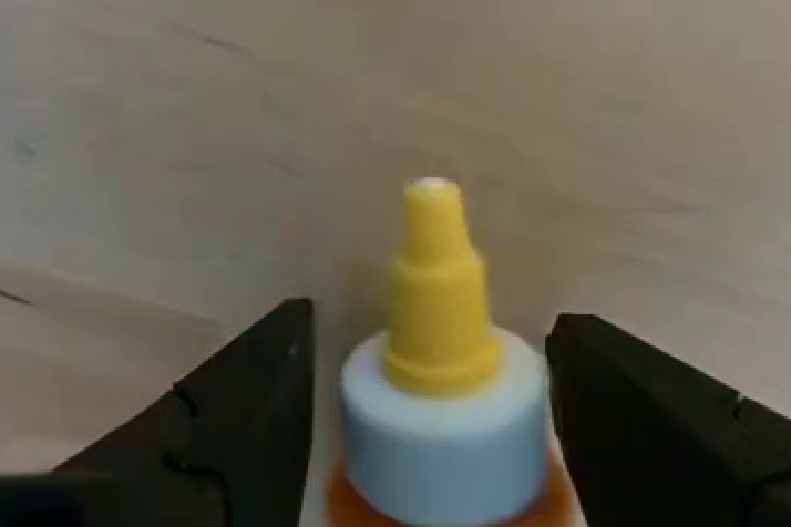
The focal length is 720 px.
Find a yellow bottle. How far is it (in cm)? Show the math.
Position in the image: (448, 499)
Opposite edges: (340, 390), (546, 390)
Size in the image = 546 - 340 = 206 px
Real size ≈ 2.6 cm
Depth = focal length × real size / size in the image = 720 × 2.6 / 206 = 9.1 cm
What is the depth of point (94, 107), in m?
0.097
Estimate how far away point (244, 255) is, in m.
0.106
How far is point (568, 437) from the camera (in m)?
0.096
